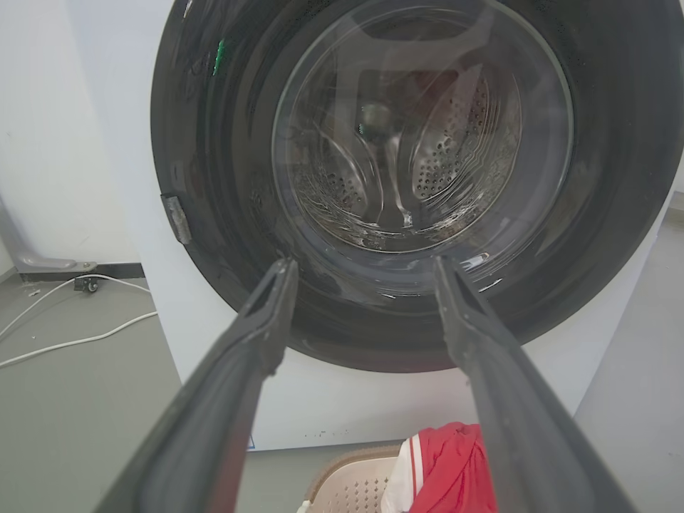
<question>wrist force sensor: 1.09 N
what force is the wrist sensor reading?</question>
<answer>the wrist force sensor reads 1.09 N.</answer>
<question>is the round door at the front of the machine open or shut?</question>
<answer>it's shut</answer>
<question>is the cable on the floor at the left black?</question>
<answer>no, the cable on the floor at the left is white.</answer>
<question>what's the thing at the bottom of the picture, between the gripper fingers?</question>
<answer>it's a laundry basket with some red and white fabric in it.</answer>
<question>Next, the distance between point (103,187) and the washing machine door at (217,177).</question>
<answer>approximately 829 mm</answer>
